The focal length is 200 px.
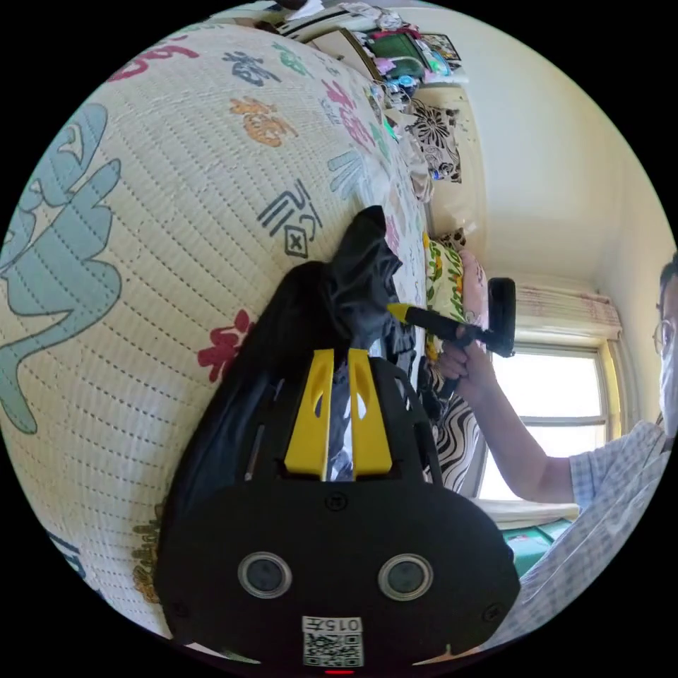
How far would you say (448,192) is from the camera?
131.2 centimetres

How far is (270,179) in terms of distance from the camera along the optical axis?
0.120 m

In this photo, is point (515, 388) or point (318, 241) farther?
point (515, 388)

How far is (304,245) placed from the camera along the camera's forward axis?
0.552 feet

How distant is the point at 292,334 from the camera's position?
16.1 centimetres

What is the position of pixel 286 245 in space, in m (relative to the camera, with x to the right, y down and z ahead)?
(-0.046, -0.085, 0.150)

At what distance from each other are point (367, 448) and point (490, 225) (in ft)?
7.753

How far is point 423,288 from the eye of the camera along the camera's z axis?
103.6cm

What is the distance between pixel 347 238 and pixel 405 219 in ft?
1.908

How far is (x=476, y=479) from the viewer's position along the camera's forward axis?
113.6 centimetres

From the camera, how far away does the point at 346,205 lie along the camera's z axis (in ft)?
0.757

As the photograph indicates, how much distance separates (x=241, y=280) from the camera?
0.118m

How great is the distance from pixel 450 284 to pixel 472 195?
101.0 centimetres

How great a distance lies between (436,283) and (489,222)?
114.2cm

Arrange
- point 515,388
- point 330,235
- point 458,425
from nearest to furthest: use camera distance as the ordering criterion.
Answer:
point 330,235 → point 458,425 → point 515,388

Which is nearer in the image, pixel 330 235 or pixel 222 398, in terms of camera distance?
pixel 222 398

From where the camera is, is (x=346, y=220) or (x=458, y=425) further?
(x=458, y=425)

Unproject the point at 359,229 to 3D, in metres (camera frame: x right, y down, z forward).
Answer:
(0.024, -0.157, 0.238)

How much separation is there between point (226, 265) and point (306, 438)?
4.31 inches

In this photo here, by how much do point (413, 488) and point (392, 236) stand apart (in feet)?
1.723

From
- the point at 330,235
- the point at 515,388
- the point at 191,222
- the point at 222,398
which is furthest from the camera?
the point at 515,388

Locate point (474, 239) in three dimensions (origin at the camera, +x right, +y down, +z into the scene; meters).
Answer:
(1.360, -1.103, 1.608)

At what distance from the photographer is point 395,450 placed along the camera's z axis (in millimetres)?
65
